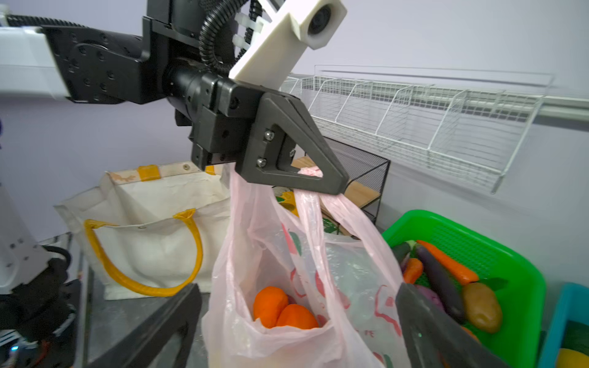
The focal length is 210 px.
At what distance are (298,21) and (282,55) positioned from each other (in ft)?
0.089

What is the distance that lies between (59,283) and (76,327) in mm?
108

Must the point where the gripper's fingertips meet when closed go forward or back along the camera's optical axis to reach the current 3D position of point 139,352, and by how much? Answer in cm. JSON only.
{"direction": "back", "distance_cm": 3.4}

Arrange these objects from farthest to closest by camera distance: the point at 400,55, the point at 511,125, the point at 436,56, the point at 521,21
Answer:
1. the point at 400,55
2. the point at 436,56
3. the point at 511,125
4. the point at 521,21

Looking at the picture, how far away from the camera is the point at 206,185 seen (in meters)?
0.540

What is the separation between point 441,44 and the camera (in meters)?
0.440

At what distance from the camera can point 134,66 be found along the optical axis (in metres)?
0.171

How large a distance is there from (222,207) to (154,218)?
26.9 centimetres

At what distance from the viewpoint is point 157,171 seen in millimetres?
503

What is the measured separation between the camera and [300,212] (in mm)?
160

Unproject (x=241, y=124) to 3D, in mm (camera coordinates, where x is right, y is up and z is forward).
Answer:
(-42, 38, 156)

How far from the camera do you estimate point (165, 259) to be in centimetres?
40.9

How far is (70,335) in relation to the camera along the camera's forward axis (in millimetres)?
384

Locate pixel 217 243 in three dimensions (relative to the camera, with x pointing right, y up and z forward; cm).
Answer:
(-16.1, -12.6, 41.7)

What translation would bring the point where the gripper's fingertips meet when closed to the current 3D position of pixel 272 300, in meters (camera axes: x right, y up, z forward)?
(-0.045, -0.163, 0.286)

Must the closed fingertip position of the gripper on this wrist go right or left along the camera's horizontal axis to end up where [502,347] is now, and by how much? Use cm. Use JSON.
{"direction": "right", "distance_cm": 33.6}

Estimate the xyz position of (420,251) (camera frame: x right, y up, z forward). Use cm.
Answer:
(31.2, -17.6, 52.5)

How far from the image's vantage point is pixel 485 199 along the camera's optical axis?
470 mm

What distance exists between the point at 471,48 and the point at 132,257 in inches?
30.53

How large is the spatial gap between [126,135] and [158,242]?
0.398 meters

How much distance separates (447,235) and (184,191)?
27.14 inches

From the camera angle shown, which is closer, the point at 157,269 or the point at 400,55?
the point at 157,269

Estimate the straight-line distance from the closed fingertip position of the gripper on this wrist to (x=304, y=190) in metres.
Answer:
0.076

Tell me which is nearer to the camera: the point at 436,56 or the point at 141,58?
the point at 141,58

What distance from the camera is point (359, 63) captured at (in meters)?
0.592

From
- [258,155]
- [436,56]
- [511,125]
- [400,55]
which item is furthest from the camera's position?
[400,55]

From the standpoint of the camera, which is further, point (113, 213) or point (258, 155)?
point (113, 213)
